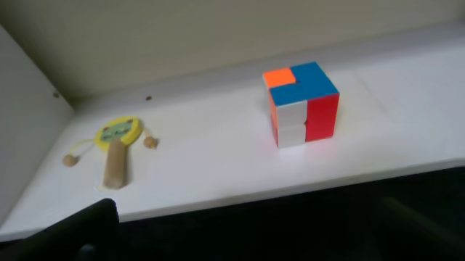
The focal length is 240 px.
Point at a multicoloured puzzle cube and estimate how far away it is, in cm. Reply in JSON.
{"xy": [302, 90], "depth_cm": 19.6}
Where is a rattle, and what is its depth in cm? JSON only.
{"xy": [120, 133], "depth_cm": 26.5}
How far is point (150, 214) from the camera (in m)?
0.204
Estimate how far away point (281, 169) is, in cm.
20.8
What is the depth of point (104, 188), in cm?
22.6
